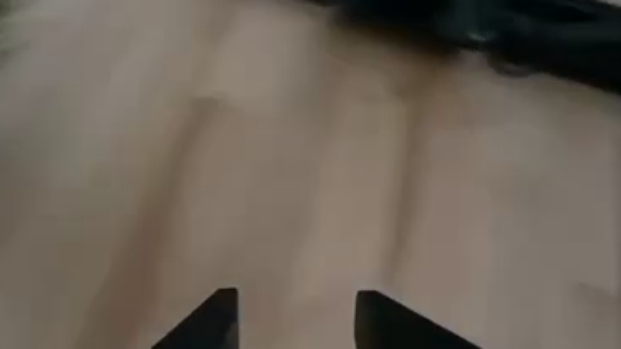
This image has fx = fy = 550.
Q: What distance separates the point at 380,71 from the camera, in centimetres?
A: around 39.4 cm
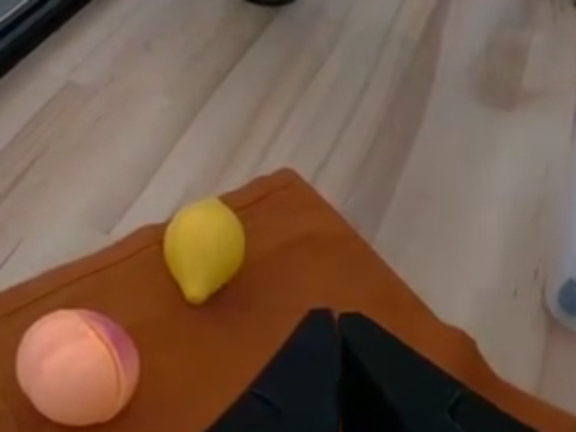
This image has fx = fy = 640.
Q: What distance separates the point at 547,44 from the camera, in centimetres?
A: around 58.2 cm
